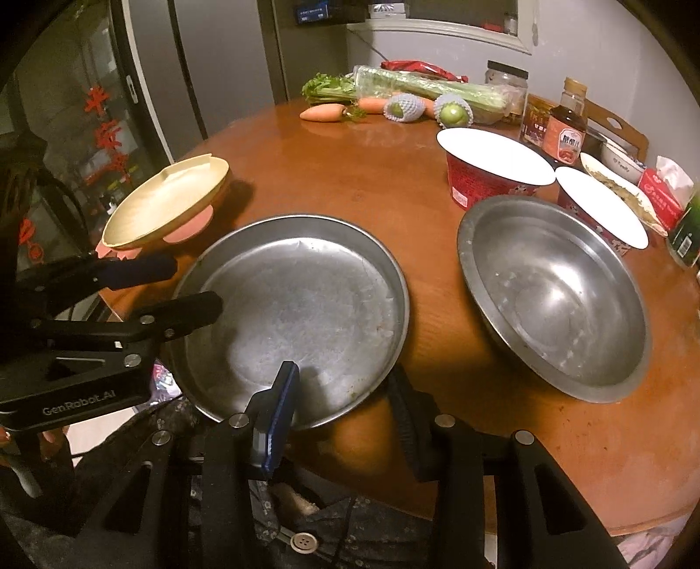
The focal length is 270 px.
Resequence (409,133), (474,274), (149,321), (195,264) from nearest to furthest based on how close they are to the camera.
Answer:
(149,321), (474,274), (195,264), (409,133)

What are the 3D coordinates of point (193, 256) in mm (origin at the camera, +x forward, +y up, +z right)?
(201, 37, -129)

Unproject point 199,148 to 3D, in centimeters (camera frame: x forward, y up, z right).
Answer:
(38.4, 27.5, -26.7)

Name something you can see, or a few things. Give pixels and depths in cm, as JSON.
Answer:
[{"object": "cream plate", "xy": [166, 201], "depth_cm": 23.3}, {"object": "deep metal bowl", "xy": [556, 298], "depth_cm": 14.6}, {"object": "shallow round metal plate", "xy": [298, 298], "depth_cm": 16.1}]

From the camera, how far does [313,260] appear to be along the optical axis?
17.4 centimetres

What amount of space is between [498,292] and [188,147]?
157.6 cm

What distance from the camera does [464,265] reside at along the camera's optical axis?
118 millimetres

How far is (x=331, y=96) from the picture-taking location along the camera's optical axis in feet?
1.40

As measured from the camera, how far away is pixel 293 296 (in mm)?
162

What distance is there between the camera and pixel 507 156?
0.20 meters

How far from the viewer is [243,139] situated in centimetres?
36.8

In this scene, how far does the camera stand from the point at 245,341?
14.8 cm

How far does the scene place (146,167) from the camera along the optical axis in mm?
1223

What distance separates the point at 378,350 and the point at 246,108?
111.2 centimetres

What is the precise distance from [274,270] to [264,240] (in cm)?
2.5

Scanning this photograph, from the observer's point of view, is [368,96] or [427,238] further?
[368,96]

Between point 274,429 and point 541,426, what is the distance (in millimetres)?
135

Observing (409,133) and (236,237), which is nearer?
(236,237)
